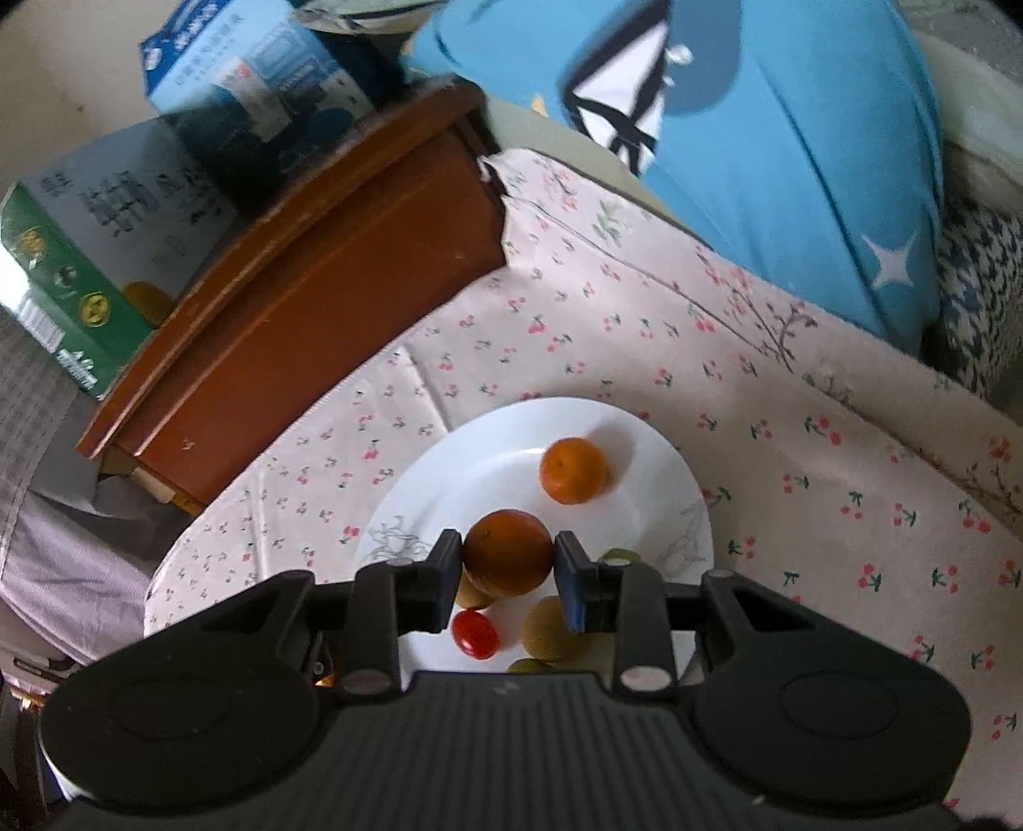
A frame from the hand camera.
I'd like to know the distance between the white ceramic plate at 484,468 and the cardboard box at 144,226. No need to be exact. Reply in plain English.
roughly 16in

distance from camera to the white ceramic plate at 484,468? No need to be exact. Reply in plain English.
Its depth is about 11in.

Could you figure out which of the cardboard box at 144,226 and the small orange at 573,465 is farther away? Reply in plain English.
The more distant is the cardboard box.

